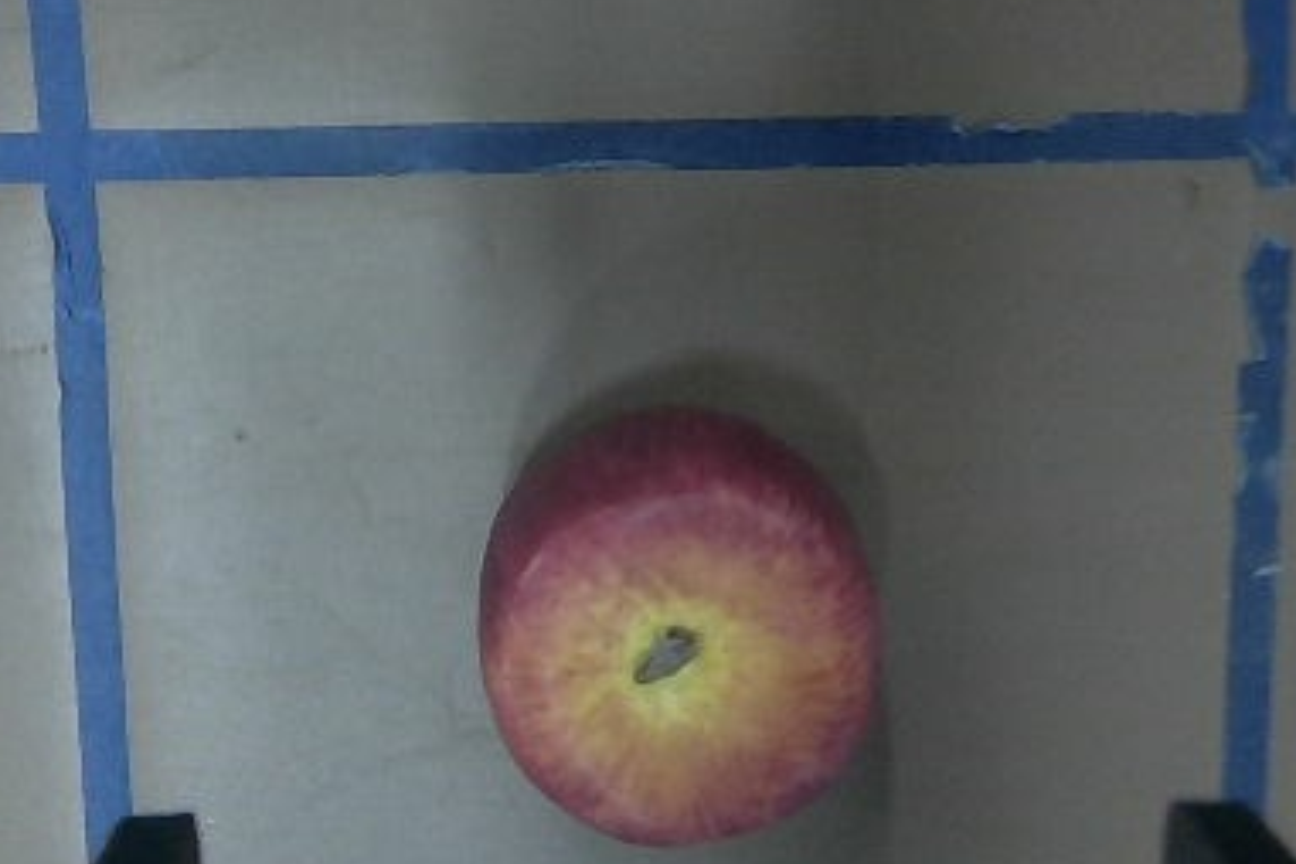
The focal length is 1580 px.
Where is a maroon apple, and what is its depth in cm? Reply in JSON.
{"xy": [682, 620], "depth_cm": 25.2}
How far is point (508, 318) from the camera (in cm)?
26.3
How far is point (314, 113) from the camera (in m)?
0.257
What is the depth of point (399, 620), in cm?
26.9
